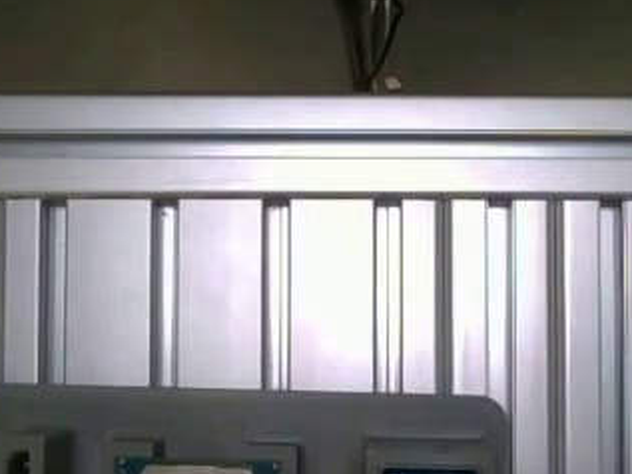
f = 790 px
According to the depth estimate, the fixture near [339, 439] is 25.9 cm from the camera.
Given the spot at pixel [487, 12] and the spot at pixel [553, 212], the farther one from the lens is the spot at pixel [487, 12].
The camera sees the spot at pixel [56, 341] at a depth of 28.5 cm.
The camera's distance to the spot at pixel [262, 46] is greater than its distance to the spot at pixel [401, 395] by 90.2 cm.
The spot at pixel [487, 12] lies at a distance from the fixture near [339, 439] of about 98.2 cm.
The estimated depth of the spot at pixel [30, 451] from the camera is 24.7 cm.
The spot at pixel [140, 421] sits 26.6 cm from the camera.
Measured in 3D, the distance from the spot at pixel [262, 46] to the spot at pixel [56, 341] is 93.0 cm.
